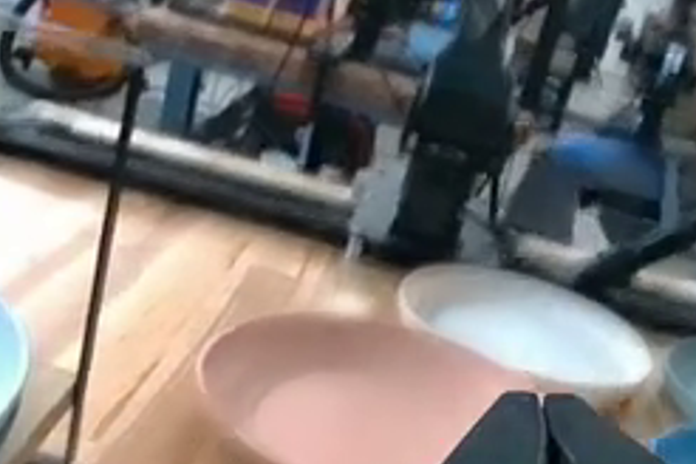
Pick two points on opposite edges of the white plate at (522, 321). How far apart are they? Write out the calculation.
Actual size ~ 19.2 cm
Edge pixels: (413, 271), (646, 381)
Apparent size = sqrt((646 - 413)**2 + (381 - 271)**2) = 258 px
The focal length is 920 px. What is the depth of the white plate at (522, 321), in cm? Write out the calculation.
Distance = focal length * actual size / apparent size = 920 * 19.2 / 258 = 68.5 cm
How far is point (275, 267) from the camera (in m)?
0.71
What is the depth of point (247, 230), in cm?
77.5
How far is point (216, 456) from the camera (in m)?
0.45
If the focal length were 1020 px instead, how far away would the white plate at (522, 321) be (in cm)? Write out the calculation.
Distance = focal length * actual size / apparent size = 1020 * 19.2 / 258 = 75.9 cm
